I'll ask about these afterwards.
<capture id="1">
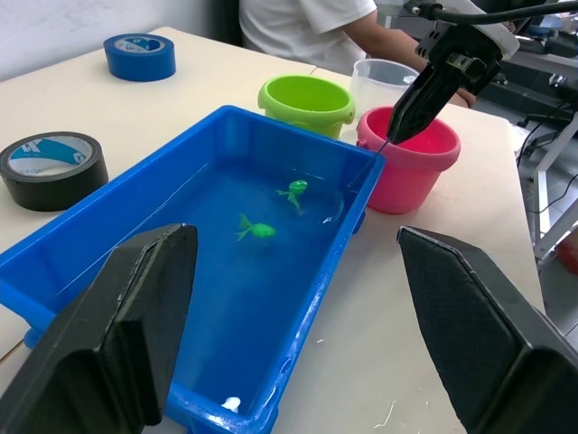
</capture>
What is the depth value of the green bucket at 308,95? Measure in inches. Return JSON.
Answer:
{"value_in": 18.0}
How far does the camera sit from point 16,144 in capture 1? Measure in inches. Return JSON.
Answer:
{"value_in": 13.0}
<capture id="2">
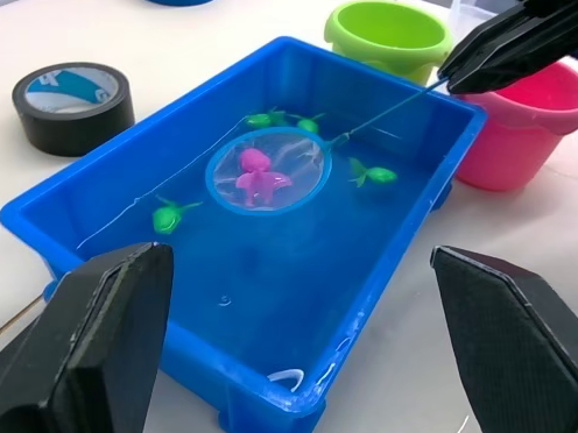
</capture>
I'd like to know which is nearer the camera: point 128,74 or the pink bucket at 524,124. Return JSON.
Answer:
{"value": "pink bucket at 524,124"}
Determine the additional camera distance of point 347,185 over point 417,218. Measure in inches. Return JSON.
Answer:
{"value_in": 4.3}
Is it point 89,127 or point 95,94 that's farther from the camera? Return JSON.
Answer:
{"value": "point 95,94"}
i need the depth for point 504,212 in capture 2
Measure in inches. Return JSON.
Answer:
{"value_in": 14.1}
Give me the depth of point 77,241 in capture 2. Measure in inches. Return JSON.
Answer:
{"value_in": 10.1}
